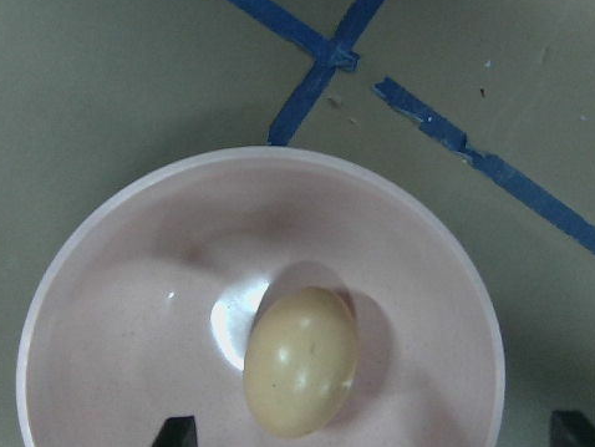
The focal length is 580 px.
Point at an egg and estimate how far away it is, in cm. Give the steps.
Position in the image: (303, 348)
Edges: (281, 436), (318, 288)
Apparent size = sqrt((318 - 281)^2 + (436 - 288)^2) = 153 px
True size ≈ 5.4 cm
Depth = focal length * true size / apparent size = 580 * 5.4 / 153 = 20.5 cm
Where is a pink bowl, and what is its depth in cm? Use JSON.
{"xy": [151, 295], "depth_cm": 21.2}
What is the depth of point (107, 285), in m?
0.19
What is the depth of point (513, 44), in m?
0.23
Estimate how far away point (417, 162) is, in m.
0.23
